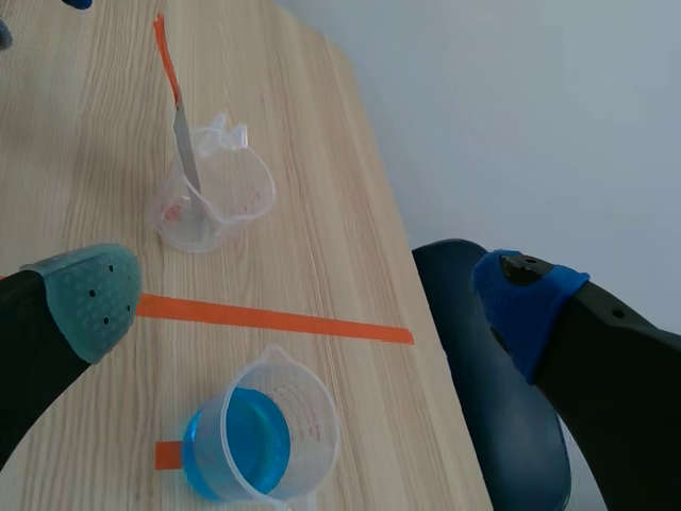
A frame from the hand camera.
[request] Which is farther out, pixel 522,64 or pixel 122,461?
[reply] pixel 522,64
[request] I'm trying to tell which is farther from the camera, pixel 660,124 or pixel 276,451.
[reply] pixel 660,124
[request] Depth ordering question: pixel 359,376 in front of pixel 108,444 relative to the camera?
[reply] no
[request] Please estimate how far pixel 522,64 lies from pixel 122,461. Give it in cm.
[reply] about 83.6 centimetres
[request] Estimate, in the real 3D scene, the distance from pixel 660,124 to pixel 359,376. Give it in cm.
[reply] about 64.3 centimetres
[request] What distance separates pixel 51,425 from pixel 276,451? Give it in cm.
[reply] about 15.4 centimetres
